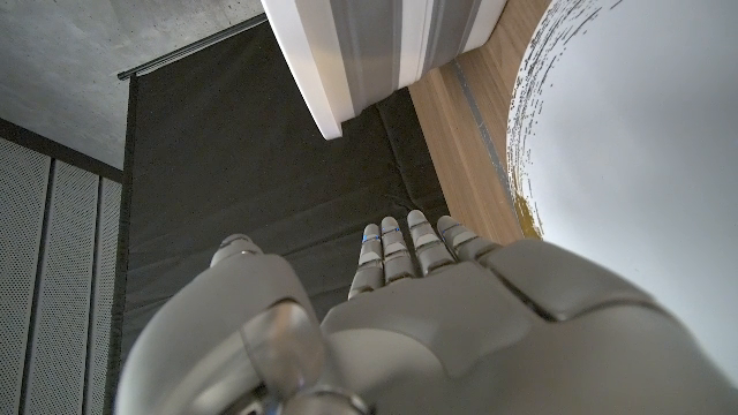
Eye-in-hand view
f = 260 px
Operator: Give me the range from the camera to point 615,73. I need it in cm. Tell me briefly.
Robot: Somewhere near 15.9 centimeters.
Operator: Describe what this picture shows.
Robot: A grey robot hand reaches out near a wooden surface, with a white round plate-like object with dark speckled markings on the right, a striped white and grey object at the top, and a dark curtain-like sheet behind.
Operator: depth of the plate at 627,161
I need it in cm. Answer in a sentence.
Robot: I'd say 16.7 centimeters.
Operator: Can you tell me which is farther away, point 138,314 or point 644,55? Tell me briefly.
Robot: Point 138,314, I'd say.
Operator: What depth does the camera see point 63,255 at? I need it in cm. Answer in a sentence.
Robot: The depth is 111.8 centimeters.
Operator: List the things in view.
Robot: A robot hand, a white round plate-like object, a striped white and grey object, a wooden surface, a dark sheet, perforated panels and a grey concrete-like surface are in view.
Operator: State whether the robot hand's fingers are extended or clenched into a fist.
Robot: The fingers are extended.
